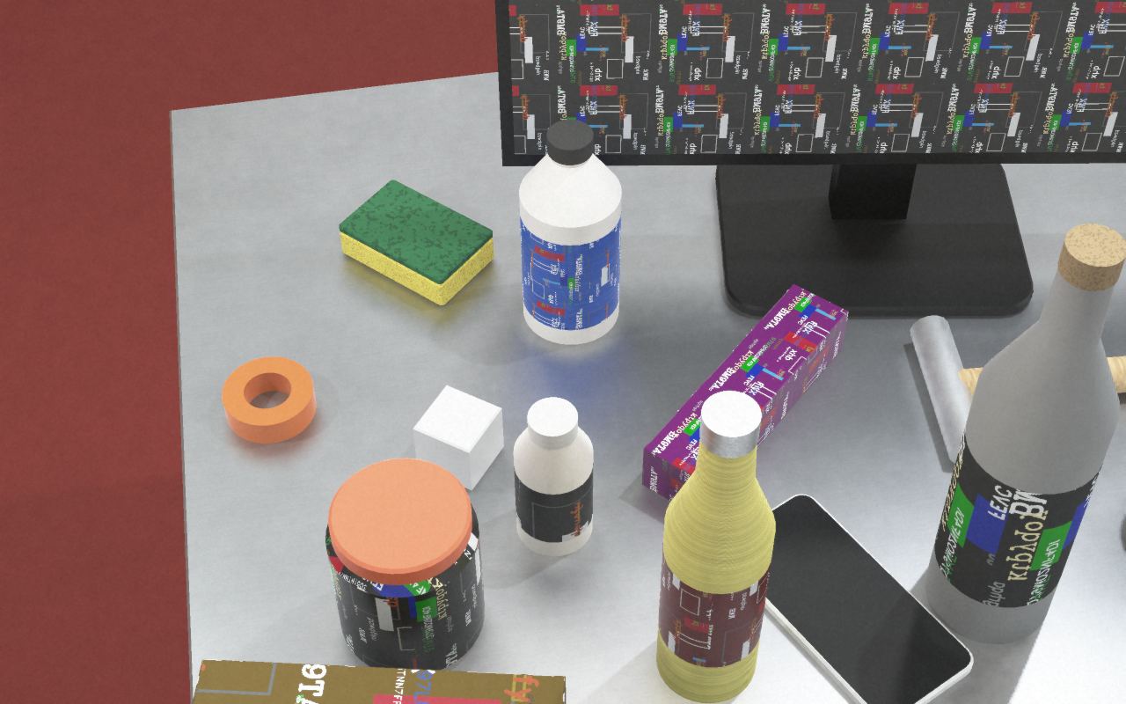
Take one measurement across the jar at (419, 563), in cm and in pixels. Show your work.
Physical size ~ 8.4 cm
Opposite edges: (331, 570), (480, 559)
Size in the image = sqrt((480 - 331)**2 + (570 - 559)**2) = 149 px
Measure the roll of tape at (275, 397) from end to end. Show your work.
Physical size ~ 6.0 cm
Opposite edges: (226, 410), (313, 388)
Size in the image = sqrt((313 - 226)**2 + (410 - 388)**2) = 90 px
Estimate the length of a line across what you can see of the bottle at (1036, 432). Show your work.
Physical size ~ 7.3 cm
Opposite edges: (969, 414), (1106, 451)
Size in the image = sqrt((1106 - 969)**2 + (451 - 414)**2) = 142 px
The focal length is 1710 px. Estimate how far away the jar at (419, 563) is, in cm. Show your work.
Distance from the camera = focal length * physical size / size in the image = 1710 * 8.4 / 149 = 96.4 cm
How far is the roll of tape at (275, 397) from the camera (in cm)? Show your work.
Distance from the camera = focal length * physical size / size in the image = 1710 * 6.0 / 90 = 114.0 cm
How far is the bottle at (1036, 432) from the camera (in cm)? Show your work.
Distance from the camera = focal length * physical size / size in the image = 1710 * 7.3 / 142 = 87.9 cm
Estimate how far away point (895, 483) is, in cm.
111.4
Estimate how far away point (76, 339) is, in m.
2.031
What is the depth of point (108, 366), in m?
2.002
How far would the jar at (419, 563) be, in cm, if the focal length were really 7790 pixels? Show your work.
Distance from the camera = focal length * physical size / size in the image = 7790 * 8.4 / 149 = 439.2 cm
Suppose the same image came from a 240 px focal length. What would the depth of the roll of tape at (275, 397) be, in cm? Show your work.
Distance from the camera = focal length * physical size / size in the image = 240 * 6.0 / 90 = 16.0 cm
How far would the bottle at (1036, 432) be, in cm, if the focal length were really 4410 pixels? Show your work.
Distance from the camera = focal length * physical size / size in the image = 4410 * 7.3 / 142 = 226.7 cm
